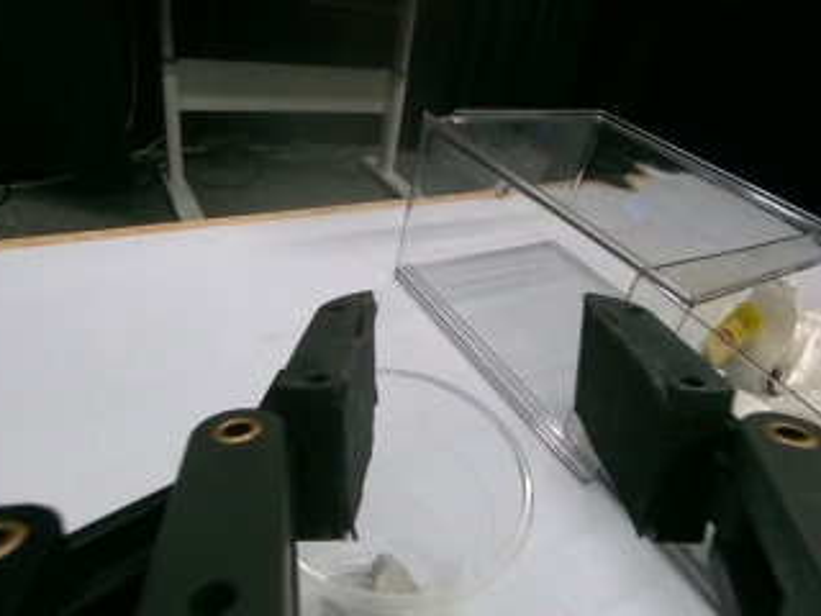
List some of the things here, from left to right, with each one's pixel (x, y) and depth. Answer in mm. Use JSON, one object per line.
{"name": "white metal table frame", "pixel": [186, 83], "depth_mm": 1466}
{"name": "small white crumpled piece", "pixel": [388, 573], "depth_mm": 207}
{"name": "clear plastic cup", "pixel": [447, 501], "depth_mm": 242}

